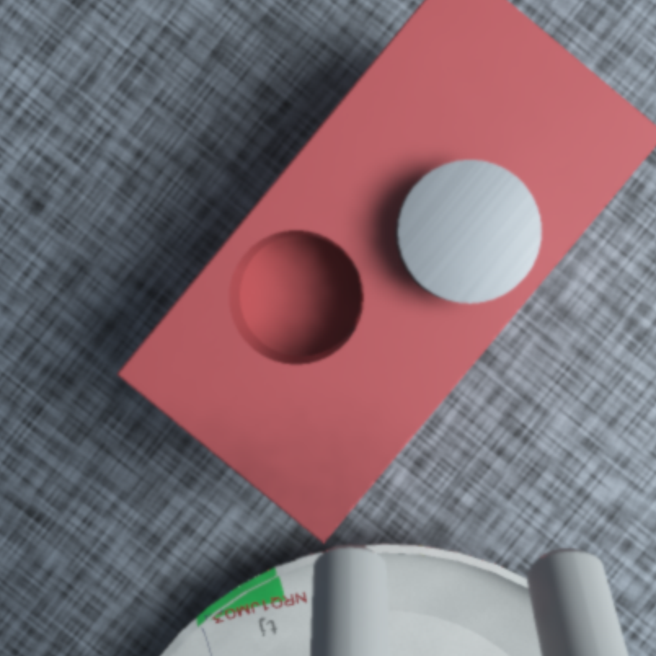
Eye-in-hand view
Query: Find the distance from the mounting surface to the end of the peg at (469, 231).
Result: 9 mm
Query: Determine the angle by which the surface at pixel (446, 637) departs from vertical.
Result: 90°
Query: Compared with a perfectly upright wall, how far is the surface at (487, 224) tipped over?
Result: 90°
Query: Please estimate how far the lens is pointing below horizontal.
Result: 86°
